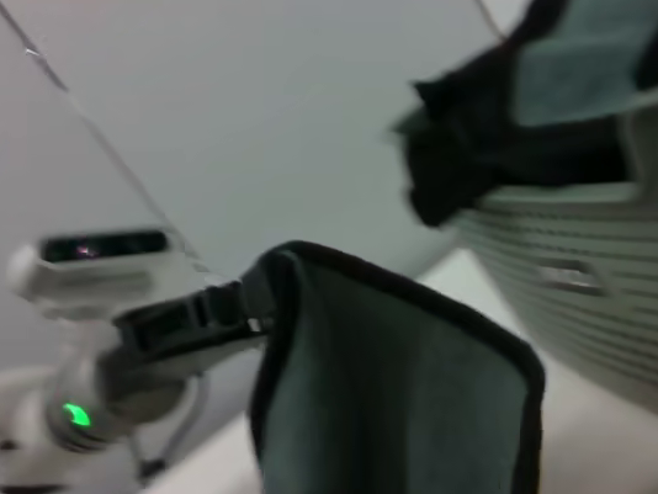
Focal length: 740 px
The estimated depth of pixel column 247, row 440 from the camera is 74.4 centimeters.
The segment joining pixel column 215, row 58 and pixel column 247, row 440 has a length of 39.9 centimeters.
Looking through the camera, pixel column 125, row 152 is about 79.3 centimeters away.
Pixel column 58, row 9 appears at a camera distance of 75.8 centimeters.
